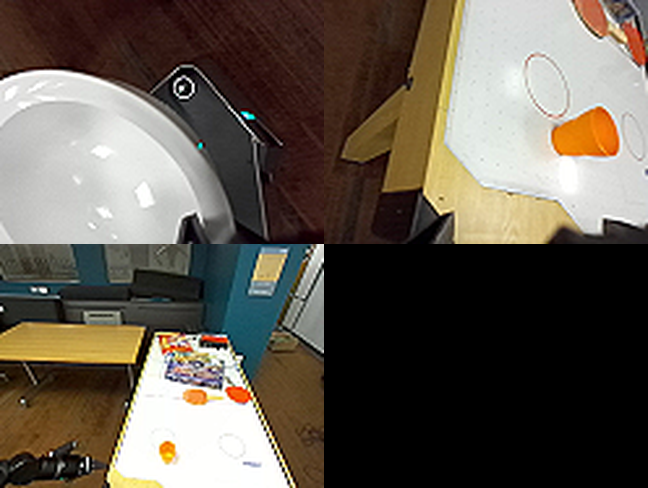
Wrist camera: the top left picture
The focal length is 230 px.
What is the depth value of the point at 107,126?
Roughly 159 millimeters from the viewpoint.
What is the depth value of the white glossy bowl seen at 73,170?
Roughly 170 millimeters from the viewpoint.
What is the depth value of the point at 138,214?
Roughly 167 millimeters from the viewpoint.
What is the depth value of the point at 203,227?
Roughly 132 millimeters from the viewpoint.
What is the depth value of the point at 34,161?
Roughly 167 millimeters from the viewpoint.
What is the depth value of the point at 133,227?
Roughly 168 millimeters from the viewpoint.
